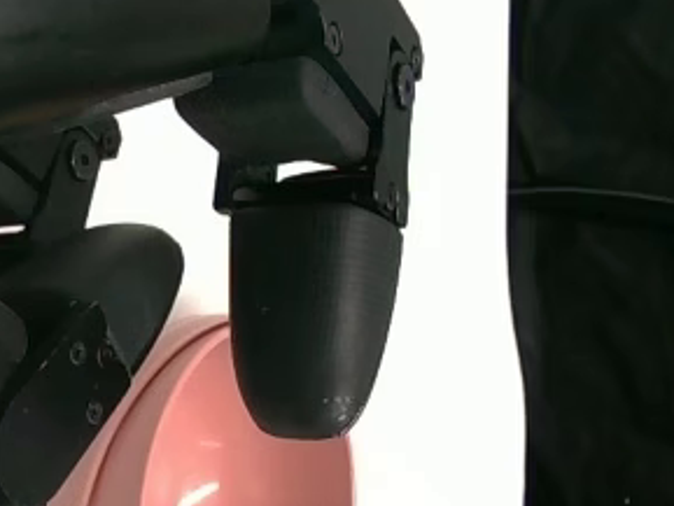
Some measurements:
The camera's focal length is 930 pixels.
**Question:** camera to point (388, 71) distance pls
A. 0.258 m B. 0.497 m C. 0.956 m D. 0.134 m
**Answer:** D

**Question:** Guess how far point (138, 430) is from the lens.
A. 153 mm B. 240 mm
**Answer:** B

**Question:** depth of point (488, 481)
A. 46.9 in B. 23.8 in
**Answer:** B

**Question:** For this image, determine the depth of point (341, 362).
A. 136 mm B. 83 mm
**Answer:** A

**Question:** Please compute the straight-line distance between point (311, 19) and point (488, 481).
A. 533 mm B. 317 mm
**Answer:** A

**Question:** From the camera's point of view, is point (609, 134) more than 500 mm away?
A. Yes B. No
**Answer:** A

